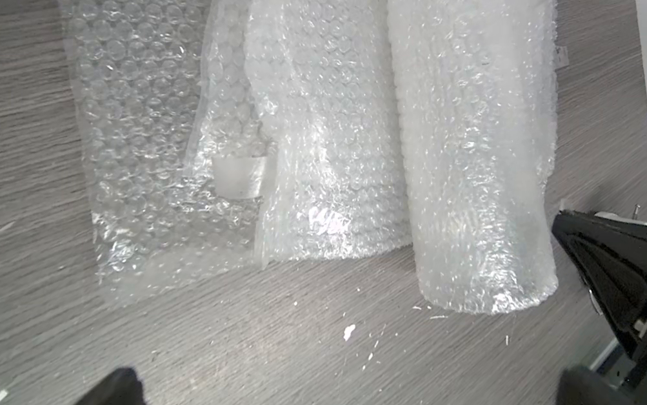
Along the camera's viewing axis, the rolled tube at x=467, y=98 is 0.260 metres out.
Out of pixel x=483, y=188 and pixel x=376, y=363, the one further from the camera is pixel x=376, y=363.
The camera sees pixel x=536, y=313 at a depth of 0.438 metres.
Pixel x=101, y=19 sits 0.213 metres from the camera.
